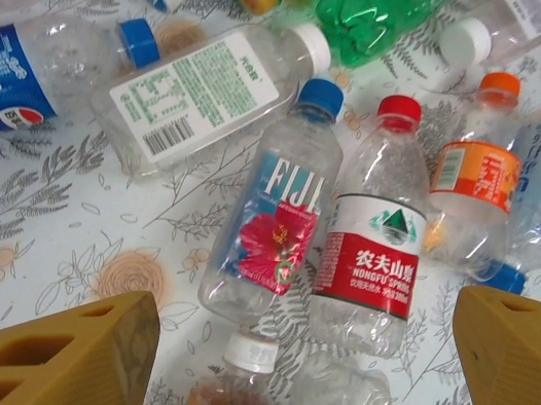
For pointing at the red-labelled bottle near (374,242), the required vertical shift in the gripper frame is down.
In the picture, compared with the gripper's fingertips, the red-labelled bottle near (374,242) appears higher.
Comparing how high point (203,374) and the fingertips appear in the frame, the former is lower.
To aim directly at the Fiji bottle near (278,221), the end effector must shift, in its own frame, down.
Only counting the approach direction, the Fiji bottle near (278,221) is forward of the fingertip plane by 0.13 m.
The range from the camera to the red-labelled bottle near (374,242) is 0.24 m.
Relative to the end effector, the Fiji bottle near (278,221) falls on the left.
